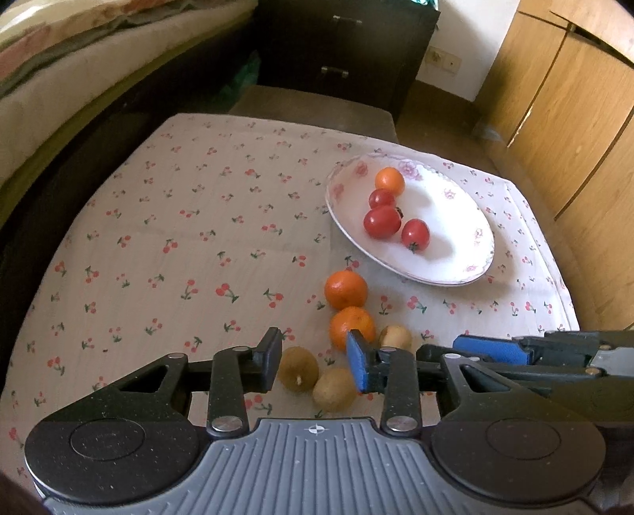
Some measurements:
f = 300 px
Operator: Direction check: does moving the white flowered plate seen at (455, 254) to the dark drawer cabinet seen at (344, 52) mean going left or right in the image?
A) left B) right
Robot: A) left
Operator: Along the camera's axes, how far is it from the small orange fruit seen at (390, 181) to the white flowered plate seen at (455, 254) in each of left/right, up/down and forward/back?
A) right 2.6 inches, then down 3.1 inches, then back 0.5 inches B) left 2.6 inches, then up 3.1 inches, then back 0.5 inches C) right 2.6 inches, then up 3.1 inches, then back 0.5 inches D) left 2.6 inches, then down 3.1 inches, then back 0.5 inches
Robot: A) right 2.6 inches, then down 3.1 inches, then back 0.5 inches
Operator: The small orange fruit seen at (390, 181) is the goal: which vertical direction on screen gets the dark drawer cabinet seen at (344, 52) there?
A) up B) down
Robot: B) down
Operator: Does the small orange fruit seen at (390, 181) have a width below 2 inches?
A) Yes B) No
Robot: A) Yes
